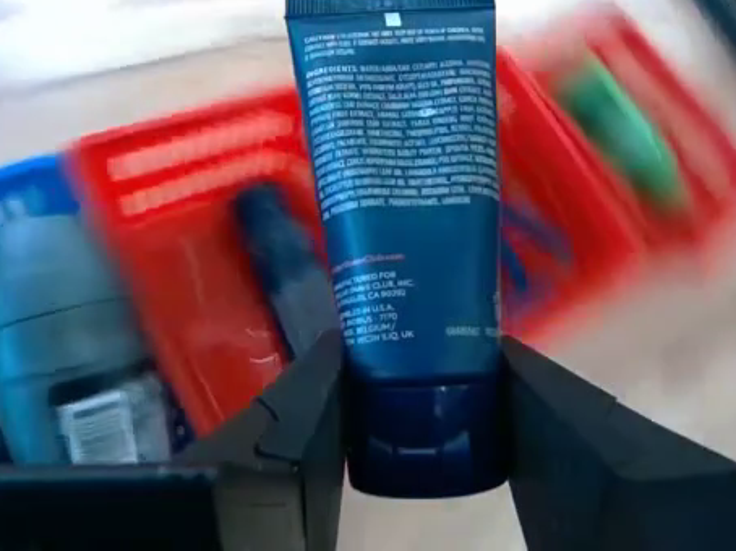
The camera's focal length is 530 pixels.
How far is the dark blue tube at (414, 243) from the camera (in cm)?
9.0
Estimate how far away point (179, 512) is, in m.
0.035
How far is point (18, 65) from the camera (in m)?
0.278
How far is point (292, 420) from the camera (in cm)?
6.8
